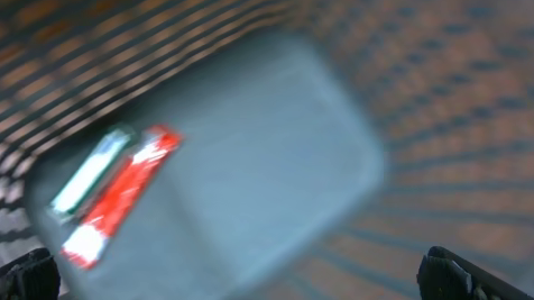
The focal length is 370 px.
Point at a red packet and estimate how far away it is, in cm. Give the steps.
Pixel: (84, 246)
Opposite edges: (73, 262), (168, 130)
Span in pixels = √((168 − 73)² + (262 − 130)²) = 163 px
True span ≈ 16.0 cm
Depth = focal length × true span ÷ span in pixels = 370 × 16.0 ÷ 163 = 36.3 cm
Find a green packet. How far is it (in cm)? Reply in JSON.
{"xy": [86, 181], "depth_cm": 34.8}
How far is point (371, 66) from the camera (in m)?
0.364
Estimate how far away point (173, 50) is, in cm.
34.8
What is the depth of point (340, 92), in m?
0.422
